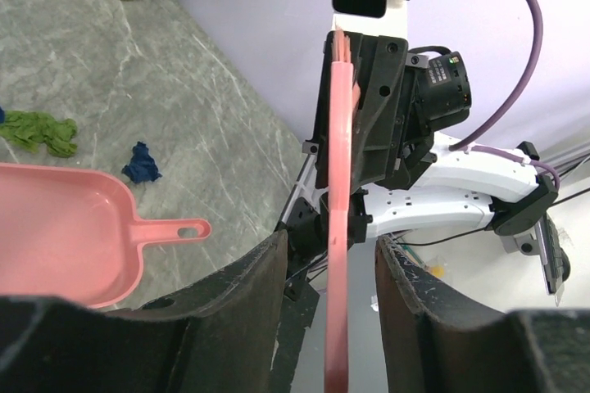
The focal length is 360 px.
Q: The dark blue scrap located at (142, 172), relative to the gripper: left side or right side?
A. left
B. right
A: A
Q: In order to align with the dustpan located at (74, 232), should the arm translate left or right?
A. left
B. right
A: A
Q: Along the gripper's pointing direction, how far is the fingertip plane from the dustpan located at (74, 232)?
A. 19.8 cm
B. 10.8 cm
A: B
Q: Would a 10 cm advance of the TCP along its approach vector fall short of the dark blue scrap located at (142, 172)?
A. No
B. Yes
A: B
